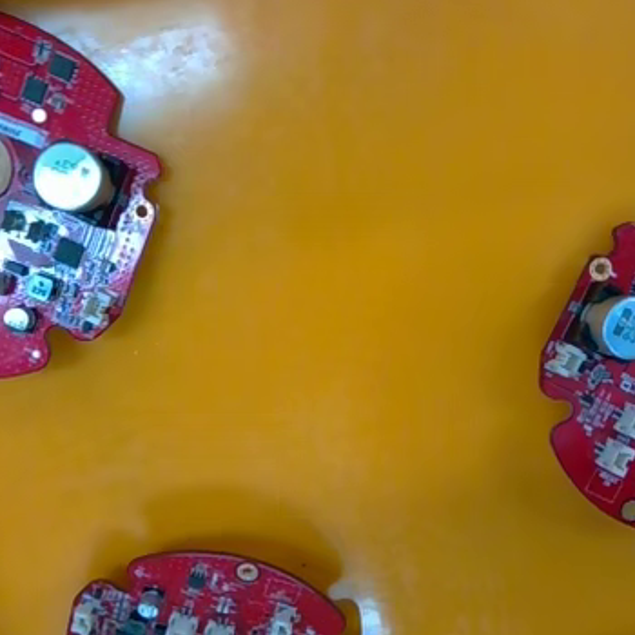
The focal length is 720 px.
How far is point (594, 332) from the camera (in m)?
0.18
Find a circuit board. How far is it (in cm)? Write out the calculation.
Location: (71, 227)
Opposite edges: (45, 33), (45, 363)
Span in pixels = 363 - 33 = 330 px
Real span ≈ 8.1 cm
Distance = focal length · real span / span in pixels = 720 · 8.1 / 330 = 17.7 cm
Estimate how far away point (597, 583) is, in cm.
22.6
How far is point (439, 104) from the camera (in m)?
0.18
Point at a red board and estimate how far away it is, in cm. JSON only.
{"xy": [249, 603], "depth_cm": 21.0}
